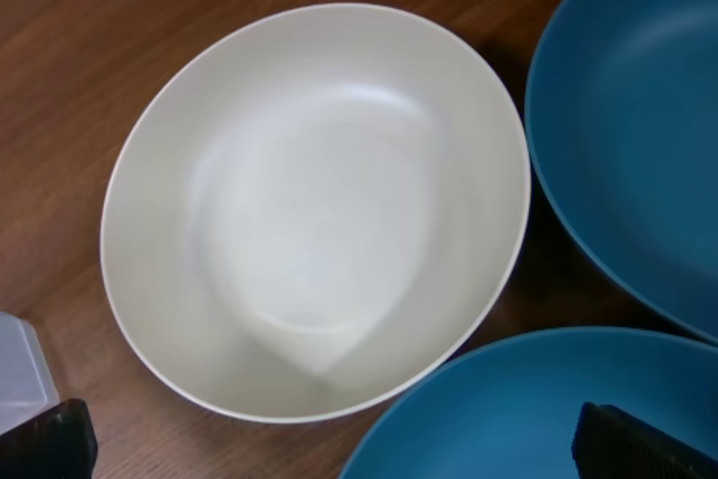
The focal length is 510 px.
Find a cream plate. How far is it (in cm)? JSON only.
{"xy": [314, 211], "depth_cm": 27.4}
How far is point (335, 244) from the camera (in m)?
0.26
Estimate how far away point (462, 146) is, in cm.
24.7
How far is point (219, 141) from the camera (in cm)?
28.8
